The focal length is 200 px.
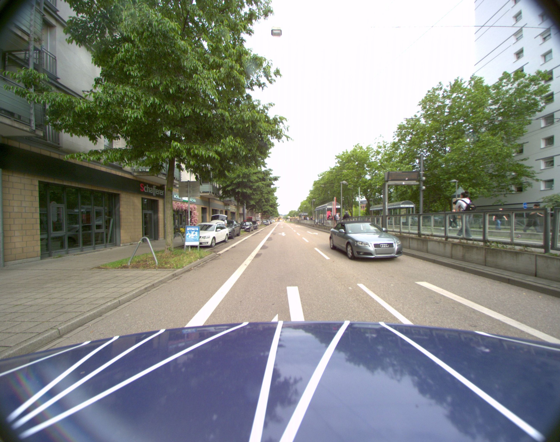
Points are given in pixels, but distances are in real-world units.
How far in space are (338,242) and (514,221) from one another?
4.97m

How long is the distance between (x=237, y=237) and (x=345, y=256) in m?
13.8

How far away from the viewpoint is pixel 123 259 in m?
8.28

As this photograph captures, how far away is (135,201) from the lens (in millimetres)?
12063

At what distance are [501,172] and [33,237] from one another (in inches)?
1844

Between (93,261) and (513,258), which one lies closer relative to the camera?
(513,258)

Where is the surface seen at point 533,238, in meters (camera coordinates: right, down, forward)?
(14.07, 0.83, 10.95)

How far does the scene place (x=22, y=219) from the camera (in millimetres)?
6811

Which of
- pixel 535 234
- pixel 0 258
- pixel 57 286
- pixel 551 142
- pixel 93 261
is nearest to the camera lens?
pixel 57 286

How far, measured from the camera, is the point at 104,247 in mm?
10359

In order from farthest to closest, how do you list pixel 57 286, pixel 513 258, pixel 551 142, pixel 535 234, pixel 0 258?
pixel 551 142 → pixel 535 234 → pixel 0 258 → pixel 57 286 → pixel 513 258

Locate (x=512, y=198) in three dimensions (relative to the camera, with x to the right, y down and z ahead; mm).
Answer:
(34490, -3735, 29275)

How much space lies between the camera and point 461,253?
575cm

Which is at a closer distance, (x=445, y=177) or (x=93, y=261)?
(x=93, y=261)

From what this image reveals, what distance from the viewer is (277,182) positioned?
942 inches

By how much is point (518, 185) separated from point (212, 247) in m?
43.0

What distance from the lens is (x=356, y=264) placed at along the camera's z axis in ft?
23.2

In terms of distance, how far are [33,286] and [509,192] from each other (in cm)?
4798

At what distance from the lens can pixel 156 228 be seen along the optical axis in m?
14.4

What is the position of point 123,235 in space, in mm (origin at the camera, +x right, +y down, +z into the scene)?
(-8929, 690, 11166)

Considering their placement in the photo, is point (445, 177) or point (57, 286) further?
point (445, 177)

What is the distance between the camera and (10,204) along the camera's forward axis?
21.4 ft

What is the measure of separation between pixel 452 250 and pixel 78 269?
1206 centimetres
